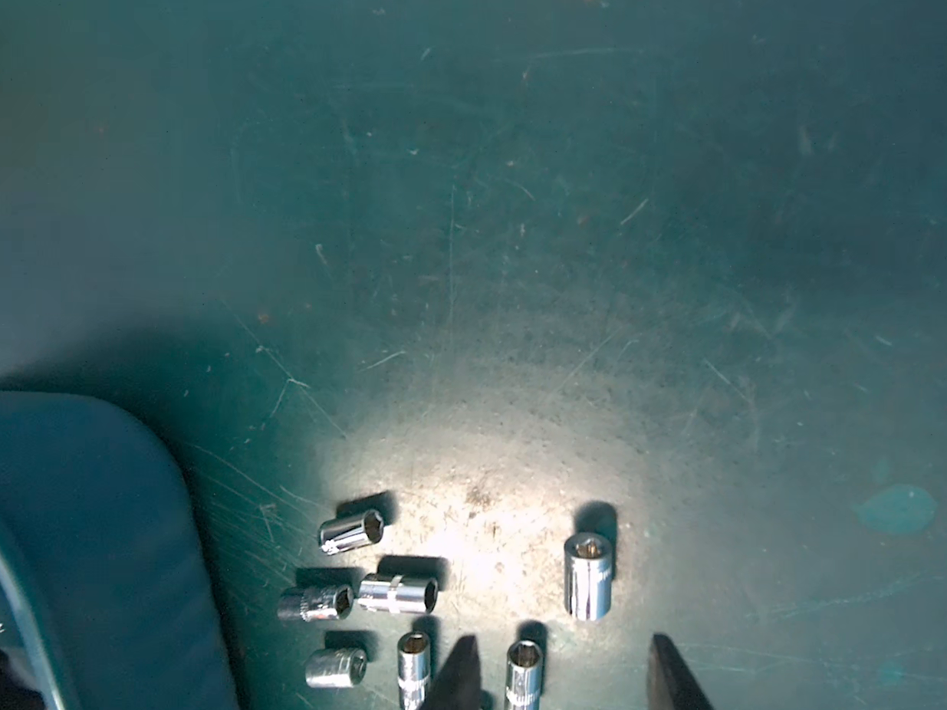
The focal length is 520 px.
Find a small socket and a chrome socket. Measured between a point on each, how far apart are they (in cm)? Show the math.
Small socket: pixel (349, 532), depth ~ 18.0 cm
Chrome socket: pixel (589, 551), depth ~ 16.8 cm
Offset across the image ~ 8.3 cm
Depth offset = 18.0 - 16.8 = 1.2 cm
Straight-line distance = sqrt(offset across the image**2 + depth offset**2) = sqrt(8.3**2 + 1.2**2) = 8.4 cm
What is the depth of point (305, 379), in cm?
18.1
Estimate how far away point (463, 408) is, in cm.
17.2
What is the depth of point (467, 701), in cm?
8.2
